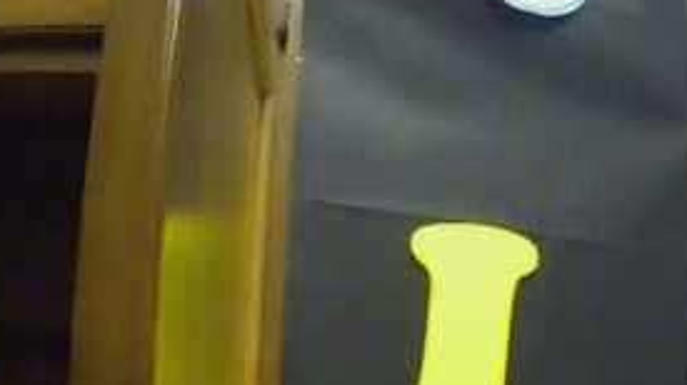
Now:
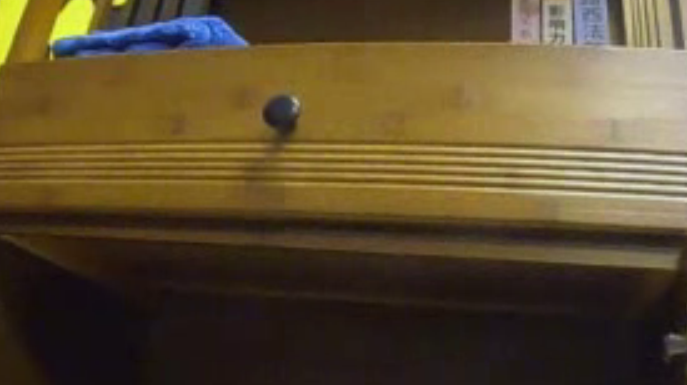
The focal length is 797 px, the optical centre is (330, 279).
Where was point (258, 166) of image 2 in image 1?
out of view
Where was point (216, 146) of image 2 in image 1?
out of view
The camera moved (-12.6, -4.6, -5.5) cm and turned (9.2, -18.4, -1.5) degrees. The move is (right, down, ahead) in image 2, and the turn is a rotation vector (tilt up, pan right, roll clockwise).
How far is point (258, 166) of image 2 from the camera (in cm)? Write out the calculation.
Same point in image 1: out of view, so can't triangulate
Depth: about 54.9 cm
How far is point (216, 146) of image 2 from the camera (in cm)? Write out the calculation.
Same point in image 1: out of view, so can't triangulate
Depth: about 56.3 cm
